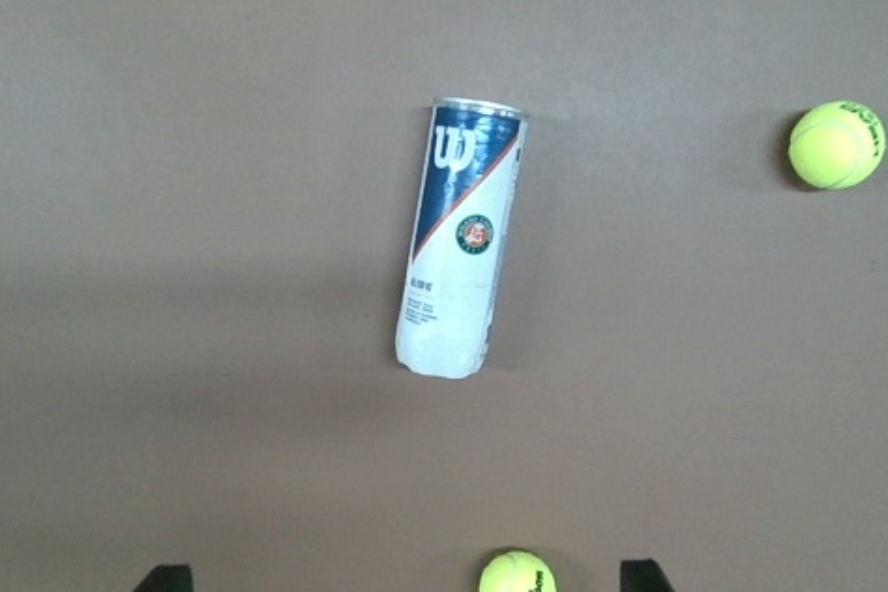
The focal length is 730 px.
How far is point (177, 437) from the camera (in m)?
0.645
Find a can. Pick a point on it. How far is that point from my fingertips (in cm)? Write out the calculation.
Where the fingertips would meet: at (408, 572), depth: about 16.4 cm
Can: at (474, 145), depth: about 53.0 cm
Forward = object depth - fingertip depth = 53.0 - 16.4 = 36.6 cm
Right of the fingertips: about 2.5 cm
Down from the fingertips: about -17.9 cm
Straight-line distance = sqrt(forward^2 + right^2 + down^2) = sqrt(36.6^2 + 2.5^2 + (-17.9)^2) = 40.8 cm
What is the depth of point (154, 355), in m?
0.631
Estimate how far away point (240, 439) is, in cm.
64.5
